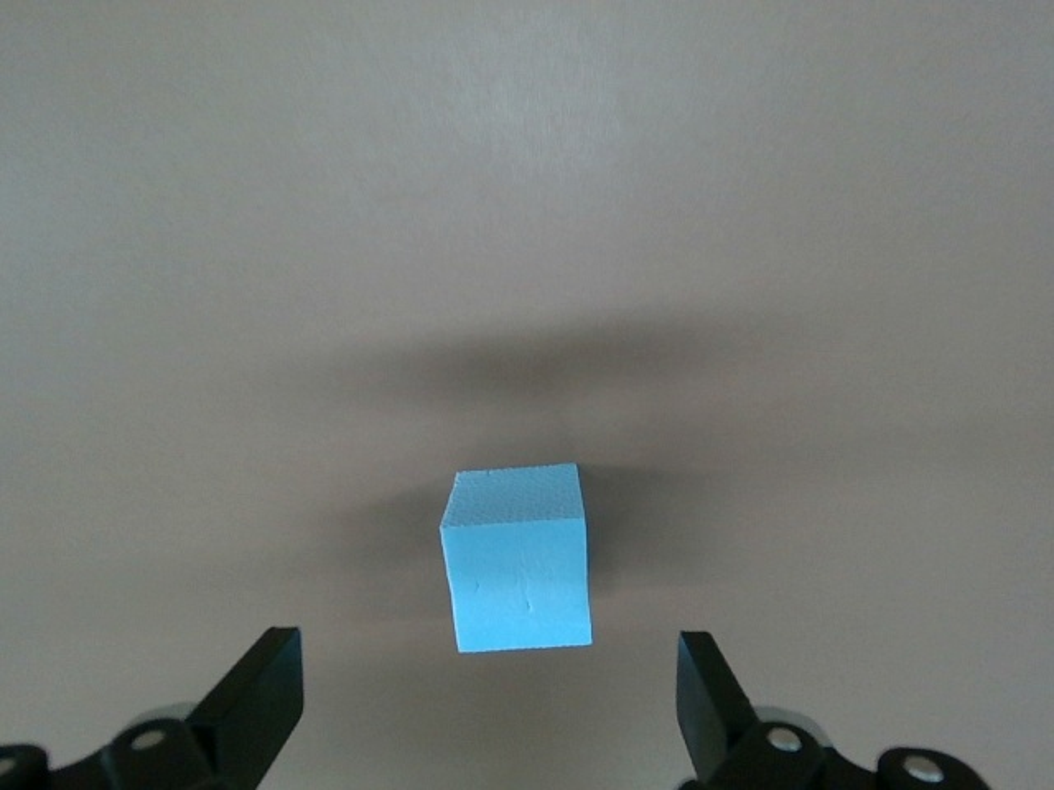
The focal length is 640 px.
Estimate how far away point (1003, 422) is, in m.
0.303
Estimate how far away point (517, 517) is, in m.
0.256
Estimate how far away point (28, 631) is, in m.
0.341
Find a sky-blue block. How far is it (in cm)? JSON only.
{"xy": [514, 522], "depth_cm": 25.3}
